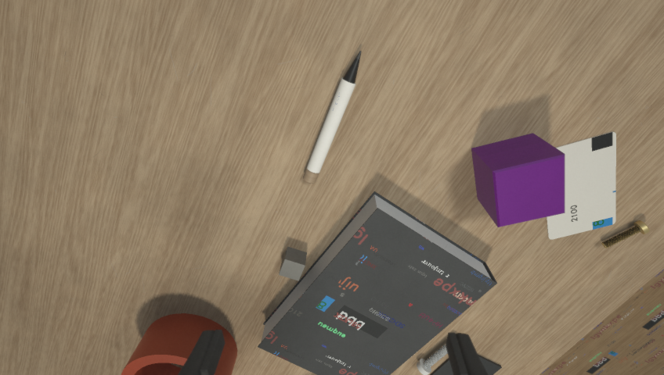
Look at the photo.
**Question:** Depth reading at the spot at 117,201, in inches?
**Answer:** 12.1 inches

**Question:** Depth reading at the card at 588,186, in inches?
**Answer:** 11.5 inches

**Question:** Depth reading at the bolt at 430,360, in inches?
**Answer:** 14.7 inches

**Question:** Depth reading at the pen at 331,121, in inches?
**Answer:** 10.3 inches

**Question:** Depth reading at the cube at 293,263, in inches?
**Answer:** 12.2 inches

